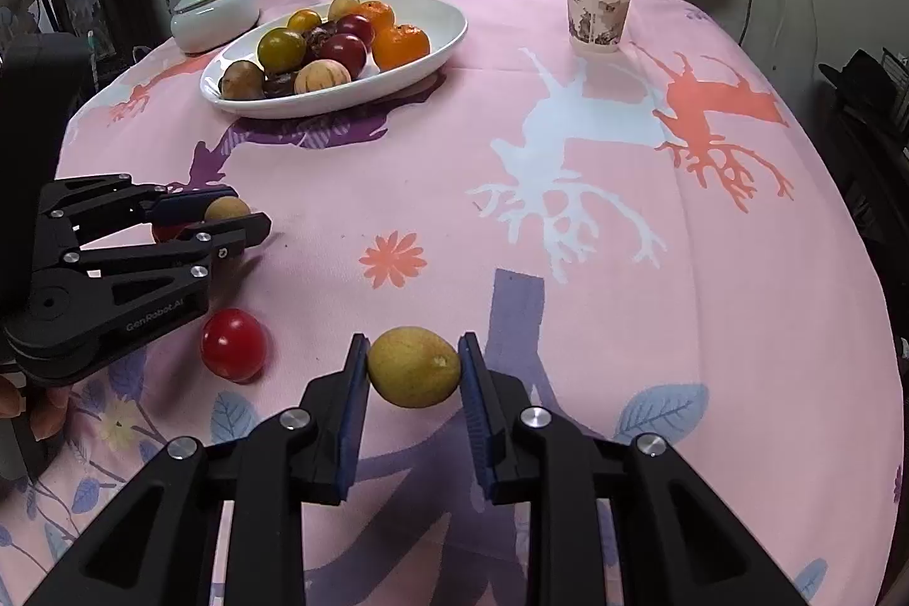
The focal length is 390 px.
Suppose a coordinate system puts the small yellow-brown fruit @ (413, 366) at a lower x than the white jar. Toward which image side, left or right, does x increase?
1: right 2: left
2
In photo terms, if a rope tied to the white jar is pulled rightwards, does the white jar move away from the centre or toward the centre?
1: away from the centre 2: toward the centre
2
Suppose a leash fixed at the camera lets a toy go as far as the small yellow-brown fruit @ (413, 366) at most. Could the toy get to the white jar?
1: yes 2: no
2
Were this image turned on its side clockwise, would the small yellow-brown fruit @ (413, 366) be shown below or above the red tomato @ (234, 346)?
1: above 2: below
2
